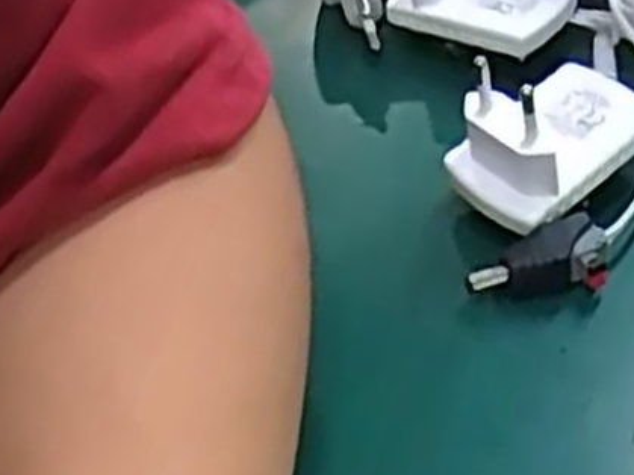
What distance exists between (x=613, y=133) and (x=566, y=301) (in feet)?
0.176

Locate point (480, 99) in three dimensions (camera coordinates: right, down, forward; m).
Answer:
(0.047, -0.040, 0.331)

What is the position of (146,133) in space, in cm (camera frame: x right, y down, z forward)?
(-3.8, -2.4, 26.6)

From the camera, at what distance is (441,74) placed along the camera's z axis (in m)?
0.394

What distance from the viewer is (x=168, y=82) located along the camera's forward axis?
267 millimetres

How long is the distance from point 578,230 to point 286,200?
0.087 meters

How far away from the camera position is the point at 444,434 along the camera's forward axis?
0.307m

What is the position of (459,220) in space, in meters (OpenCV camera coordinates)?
(0.043, -0.005, 0.348)

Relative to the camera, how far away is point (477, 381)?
314 mm

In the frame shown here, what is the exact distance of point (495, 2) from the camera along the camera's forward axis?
1.280 ft

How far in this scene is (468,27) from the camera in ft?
1.273

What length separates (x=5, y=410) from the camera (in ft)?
0.845

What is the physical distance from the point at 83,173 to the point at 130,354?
0.041 metres

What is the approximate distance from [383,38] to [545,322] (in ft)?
0.436

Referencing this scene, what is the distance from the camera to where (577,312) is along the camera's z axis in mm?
325

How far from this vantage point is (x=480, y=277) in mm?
324
